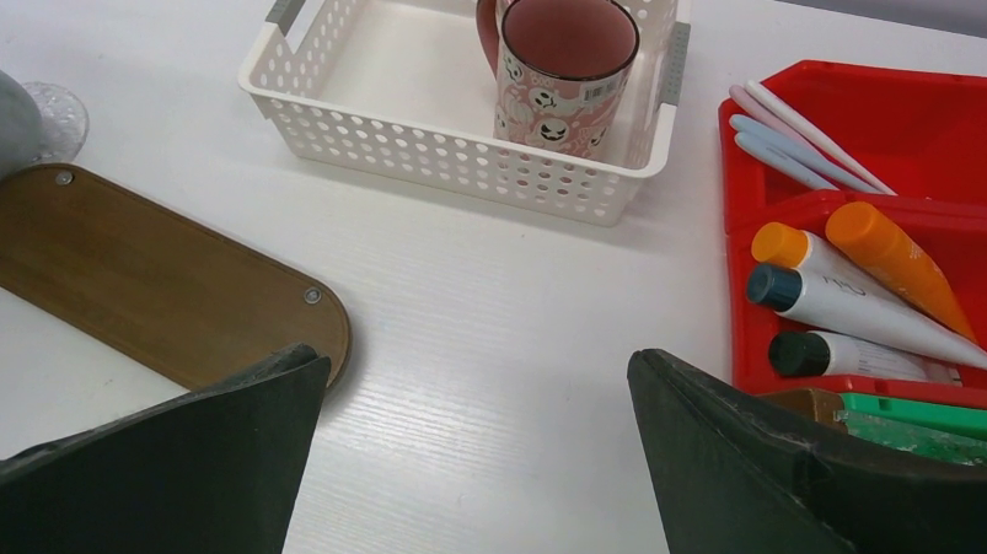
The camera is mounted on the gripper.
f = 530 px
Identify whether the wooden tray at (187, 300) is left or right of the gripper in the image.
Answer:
left
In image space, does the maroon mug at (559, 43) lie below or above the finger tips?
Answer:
Above
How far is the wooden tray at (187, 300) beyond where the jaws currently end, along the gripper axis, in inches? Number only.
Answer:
5.6
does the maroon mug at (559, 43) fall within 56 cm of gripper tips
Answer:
Yep
